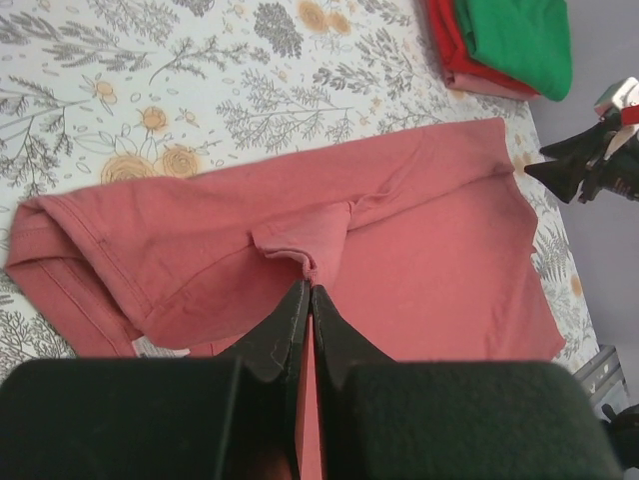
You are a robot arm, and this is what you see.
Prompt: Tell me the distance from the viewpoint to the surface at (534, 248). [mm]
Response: around 609 millimeters

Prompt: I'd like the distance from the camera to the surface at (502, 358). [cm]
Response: around 49.4 centimeters

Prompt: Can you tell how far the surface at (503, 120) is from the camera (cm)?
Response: around 63.4 centimeters

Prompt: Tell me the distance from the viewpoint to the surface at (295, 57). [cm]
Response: around 40.2 centimeters

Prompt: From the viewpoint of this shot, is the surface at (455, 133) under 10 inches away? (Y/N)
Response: N

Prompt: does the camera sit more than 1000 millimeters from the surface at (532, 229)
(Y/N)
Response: N

